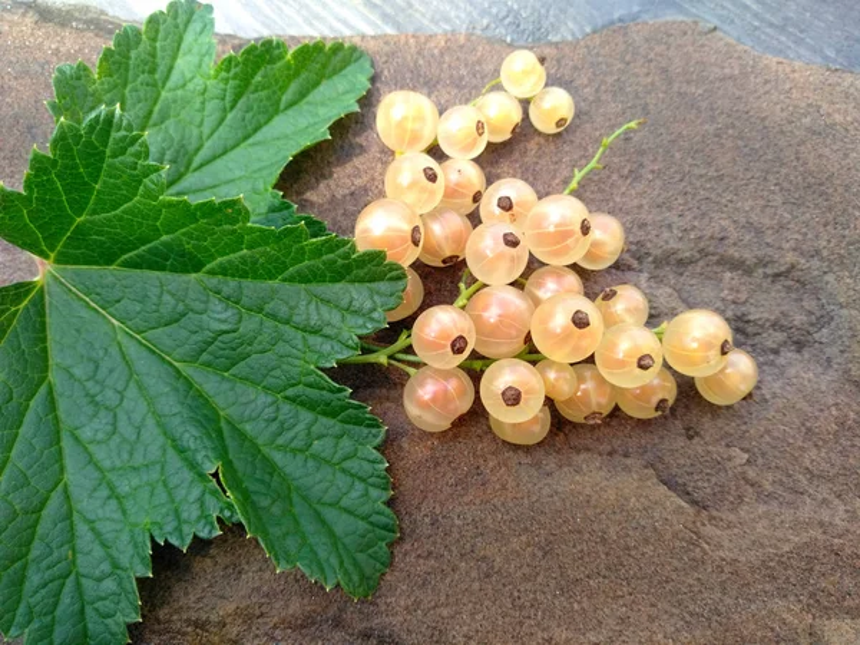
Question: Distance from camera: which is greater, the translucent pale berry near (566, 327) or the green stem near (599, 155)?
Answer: The green stem

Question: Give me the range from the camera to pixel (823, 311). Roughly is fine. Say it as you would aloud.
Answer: One hundred sixty-nine millimetres

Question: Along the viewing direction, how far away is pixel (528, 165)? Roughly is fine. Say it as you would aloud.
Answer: One hundred eighty millimetres

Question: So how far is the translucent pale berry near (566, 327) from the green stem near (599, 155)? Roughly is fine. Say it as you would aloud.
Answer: Thirty-five millimetres

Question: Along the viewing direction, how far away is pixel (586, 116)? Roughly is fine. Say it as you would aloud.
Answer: One hundred eighty-three millimetres

